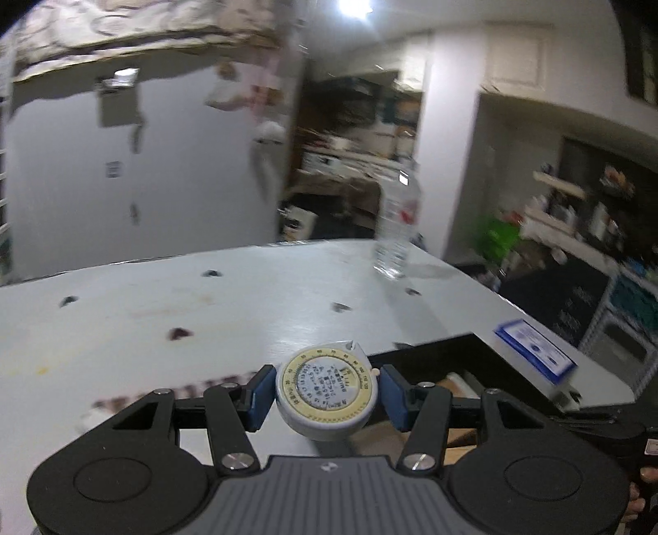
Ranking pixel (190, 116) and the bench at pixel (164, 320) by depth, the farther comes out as pixel (190, 116).
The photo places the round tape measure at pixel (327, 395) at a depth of 0.127 metres.
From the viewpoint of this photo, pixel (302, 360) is 0.138 metres away.
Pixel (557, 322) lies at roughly 1.248 metres from the camera.
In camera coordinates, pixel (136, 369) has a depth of 0.277 metres.
